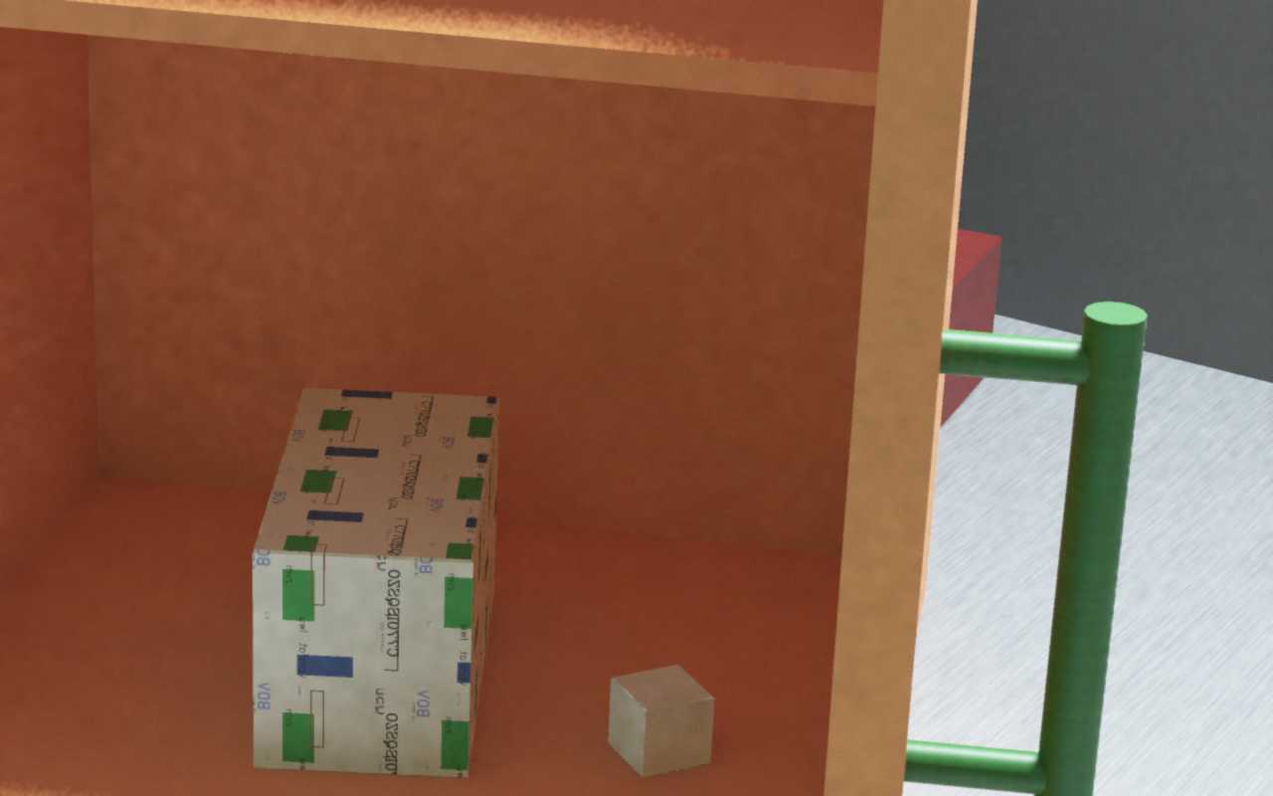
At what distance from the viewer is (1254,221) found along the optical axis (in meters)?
1.36

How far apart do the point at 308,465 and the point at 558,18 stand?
0.732ft

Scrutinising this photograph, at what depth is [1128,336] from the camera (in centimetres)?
55.3

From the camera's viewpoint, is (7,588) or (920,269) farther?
(7,588)

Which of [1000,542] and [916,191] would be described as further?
[1000,542]

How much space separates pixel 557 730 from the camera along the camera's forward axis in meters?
1.04

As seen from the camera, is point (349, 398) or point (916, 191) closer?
point (916, 191)

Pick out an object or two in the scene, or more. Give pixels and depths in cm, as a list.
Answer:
- cube (660,720): 101.1 cm

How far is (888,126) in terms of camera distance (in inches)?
20.40

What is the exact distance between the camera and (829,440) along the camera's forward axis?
1159 mm

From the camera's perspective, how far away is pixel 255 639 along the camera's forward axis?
0.99m

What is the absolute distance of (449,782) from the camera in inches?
39.75

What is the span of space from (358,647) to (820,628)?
19.9cm

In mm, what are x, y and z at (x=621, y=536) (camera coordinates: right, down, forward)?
(-6, 52, 1184)

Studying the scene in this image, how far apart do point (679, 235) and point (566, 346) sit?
0.06m

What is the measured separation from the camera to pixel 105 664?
3.522 feet

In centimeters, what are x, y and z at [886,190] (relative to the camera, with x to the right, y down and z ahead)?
(4.1, -3.4, 52.2)

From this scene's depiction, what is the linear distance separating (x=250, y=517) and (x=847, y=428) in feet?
0.74
